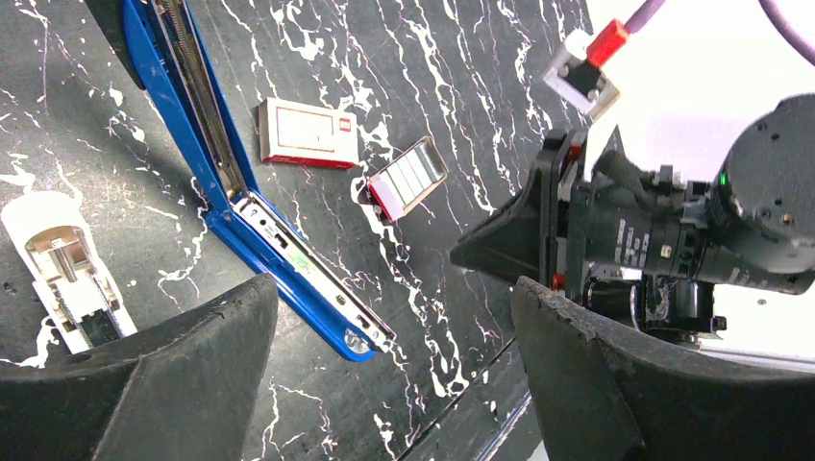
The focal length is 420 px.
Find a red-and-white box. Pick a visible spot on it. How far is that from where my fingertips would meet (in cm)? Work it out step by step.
Where the fingertips would meet: pixel (393, 284), depth ≈ 14.9 cm
Red-and-white box: pixel (307, 132), depth ≈ 28.0 cm
Forward = object depth - fingertip depth = 28.0 - 14.9 = 13.1 cm
Right of the fingertips ≈ -6.0 cm
Down from the fingertips ≈ -8.7 cm
Straight-line distance = √(forward² + right² + down²) = √(13.1² + (-6.0)² + (-8.7)²) = 16.8 cm
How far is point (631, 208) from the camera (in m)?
0.232
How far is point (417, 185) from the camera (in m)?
0.356
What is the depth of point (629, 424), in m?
0.073
